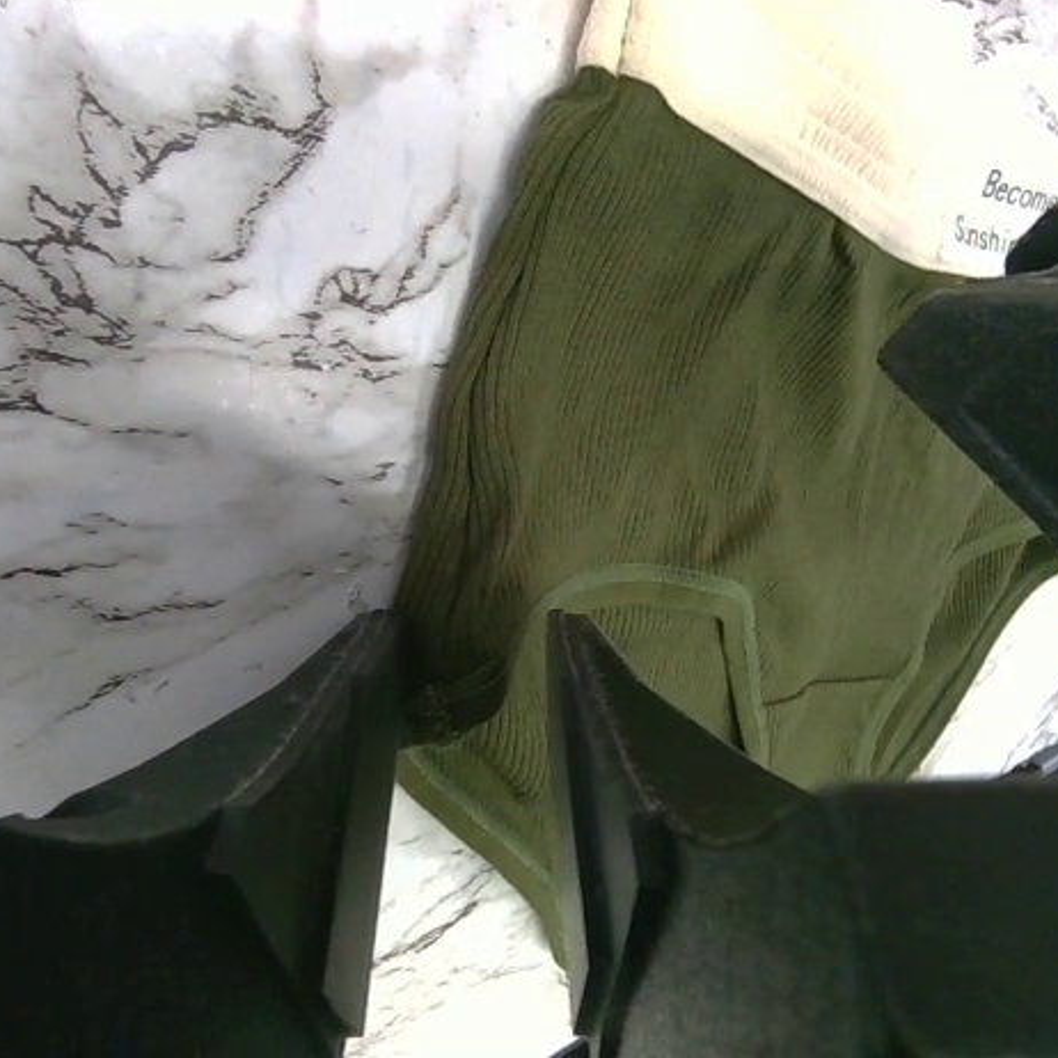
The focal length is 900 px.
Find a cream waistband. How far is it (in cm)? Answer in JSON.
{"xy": [816, 67], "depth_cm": 17.2}
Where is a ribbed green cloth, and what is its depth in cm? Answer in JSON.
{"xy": [678, 452], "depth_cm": 18.3}
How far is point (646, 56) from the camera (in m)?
0.145
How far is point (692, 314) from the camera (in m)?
0.171
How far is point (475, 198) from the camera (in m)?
0.135
